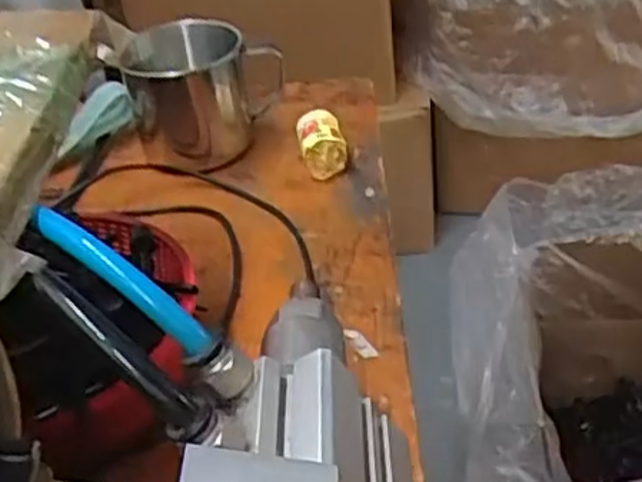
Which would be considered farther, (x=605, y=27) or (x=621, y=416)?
(x=605, y=27)

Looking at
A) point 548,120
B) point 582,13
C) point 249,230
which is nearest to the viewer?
point 249,230

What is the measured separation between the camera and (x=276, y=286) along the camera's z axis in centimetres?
42.1

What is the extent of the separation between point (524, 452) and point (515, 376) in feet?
0.247

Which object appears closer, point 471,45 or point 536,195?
point 536,195

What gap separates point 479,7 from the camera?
1.401m

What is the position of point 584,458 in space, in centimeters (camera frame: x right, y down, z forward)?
(29.0, 23.9, 92.3)

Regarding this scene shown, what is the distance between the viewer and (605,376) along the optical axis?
1026 millimetres

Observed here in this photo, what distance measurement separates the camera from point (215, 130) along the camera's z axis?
0.515m

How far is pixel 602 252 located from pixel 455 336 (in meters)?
0.230

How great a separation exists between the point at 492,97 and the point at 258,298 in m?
1.097

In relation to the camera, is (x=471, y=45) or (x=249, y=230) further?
(x=471, y=45)

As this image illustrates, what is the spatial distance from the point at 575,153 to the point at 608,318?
2.805ft

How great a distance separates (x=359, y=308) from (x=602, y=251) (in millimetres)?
546

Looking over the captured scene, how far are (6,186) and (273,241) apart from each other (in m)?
0.226

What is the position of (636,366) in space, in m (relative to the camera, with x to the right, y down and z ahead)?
(0.383, 0.153, 1.017)

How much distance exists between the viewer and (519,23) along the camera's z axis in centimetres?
140.1

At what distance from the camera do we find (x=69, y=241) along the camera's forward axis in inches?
9.32

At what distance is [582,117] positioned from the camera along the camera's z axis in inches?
56.79

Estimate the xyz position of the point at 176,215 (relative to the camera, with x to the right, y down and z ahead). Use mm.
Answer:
(-81, -14, 480)

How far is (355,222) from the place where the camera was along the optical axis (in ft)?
1.491

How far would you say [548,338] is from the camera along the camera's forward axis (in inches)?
38.51

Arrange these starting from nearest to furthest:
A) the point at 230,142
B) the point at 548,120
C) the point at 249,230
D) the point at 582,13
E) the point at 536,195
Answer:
the point at 249,230, the point at 230,142, the point at 536,195, the point at 582,13, the point at 548,120
